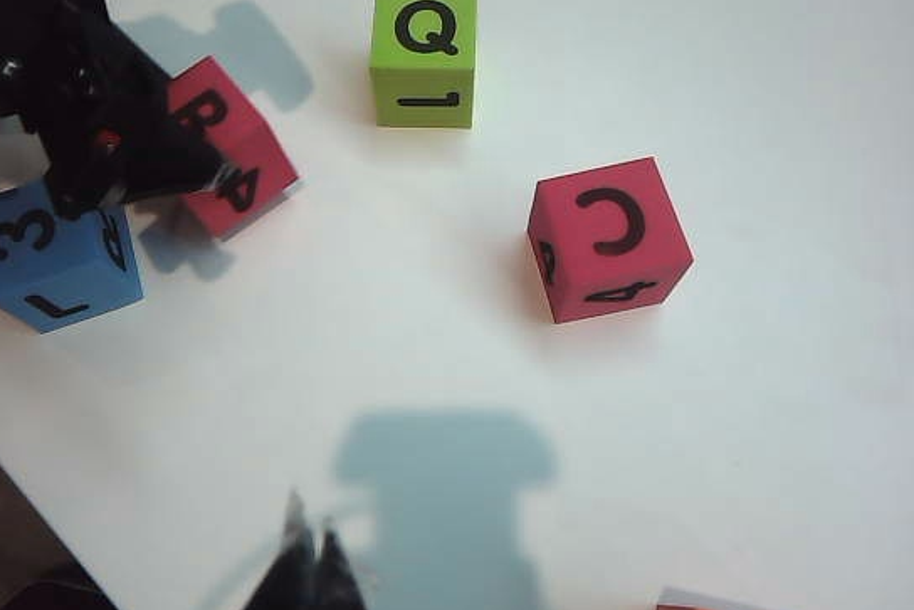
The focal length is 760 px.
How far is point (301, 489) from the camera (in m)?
0.33
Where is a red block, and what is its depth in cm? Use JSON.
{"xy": [605, 234], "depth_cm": 31.5}
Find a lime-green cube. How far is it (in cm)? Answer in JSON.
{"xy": [422, 54], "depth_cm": 35.7}
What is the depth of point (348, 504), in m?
0.33
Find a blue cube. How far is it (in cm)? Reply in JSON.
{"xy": [52, 271], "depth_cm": 32.5}
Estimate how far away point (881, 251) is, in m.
0.35
